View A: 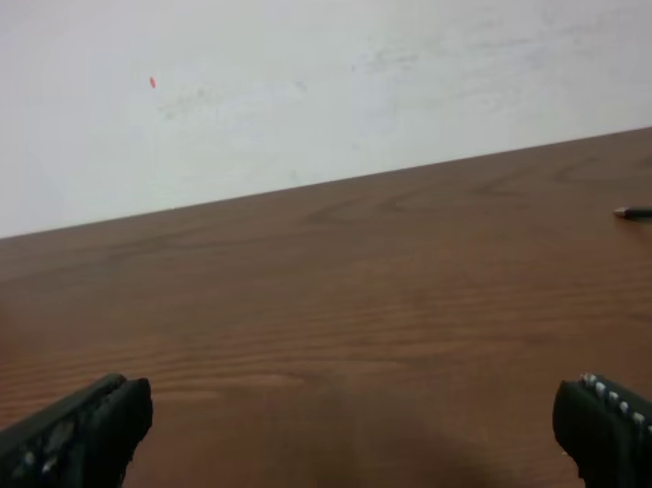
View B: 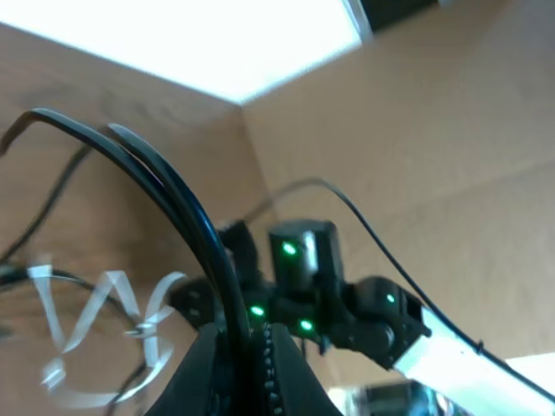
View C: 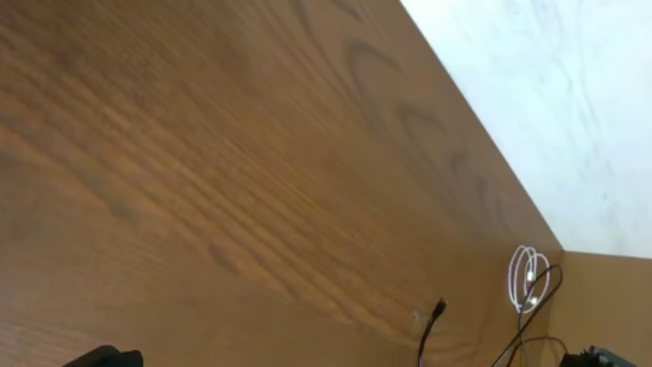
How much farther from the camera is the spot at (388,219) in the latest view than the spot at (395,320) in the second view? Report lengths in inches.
5.4
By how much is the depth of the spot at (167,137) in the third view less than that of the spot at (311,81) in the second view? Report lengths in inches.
27.7
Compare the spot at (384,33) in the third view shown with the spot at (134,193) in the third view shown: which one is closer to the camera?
spot at (134,193) in the third view shown
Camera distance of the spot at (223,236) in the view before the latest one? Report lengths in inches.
18.2
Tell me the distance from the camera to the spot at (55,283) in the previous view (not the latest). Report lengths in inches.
16.4
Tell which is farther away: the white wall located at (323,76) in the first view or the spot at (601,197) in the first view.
white wall located at (323,76) in the first view
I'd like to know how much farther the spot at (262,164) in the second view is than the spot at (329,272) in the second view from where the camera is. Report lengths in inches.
27.5
